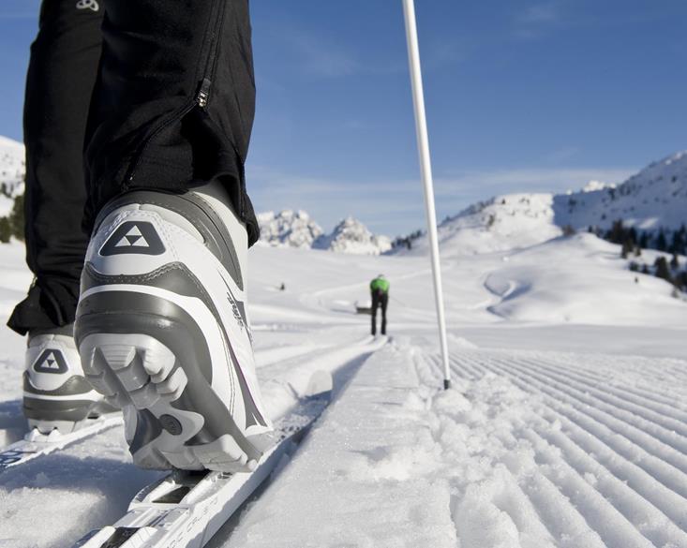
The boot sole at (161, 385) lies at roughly 22.2 inches from the camera.
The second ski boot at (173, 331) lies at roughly 22.2 inches from the camera.
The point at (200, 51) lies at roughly 22.3 inches from the camera.
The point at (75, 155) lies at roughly 22.6 inches from the camera.
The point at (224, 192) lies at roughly 22.4 inches from the camera.
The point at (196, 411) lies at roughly 22.3 inches from the camera.
